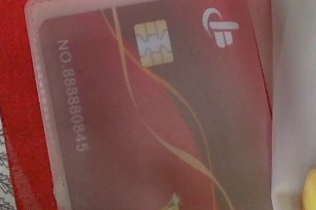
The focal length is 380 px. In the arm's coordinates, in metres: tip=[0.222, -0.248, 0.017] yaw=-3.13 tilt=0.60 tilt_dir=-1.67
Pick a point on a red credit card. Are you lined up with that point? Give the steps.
Red credit card: at (151, 142)
Where the gripper would land, going straight down: (131, 189)
Offset right in the image ≈ 0.006 m
Offset up in the image ≈ 0.012 m
Image right, in the arm's axes = (cos(yaw), sin(yaw)) = (cos(-3.13), sin(-3.13)) = (-1.000, -0.012)
Image up, in the arm's axes = (-sin(yaw), cos(yaw)) = (0.012, -1.000)
Move = offset right × image right + offset up × image up = 0.006 × (-1.000, -0.012) + 0.012 × (0.012, -1.000) = (-0.006, -0.012) m
Goal = tip + move = (0.222, -0.248) + (-0.006, -0.012) = (0.216, -0.260) m
Length of the move = √((-0.006)² + (-0.012)²) = 0.013 m
Lined up (within 0.02 m)? 0.013 < 0.02, so yes
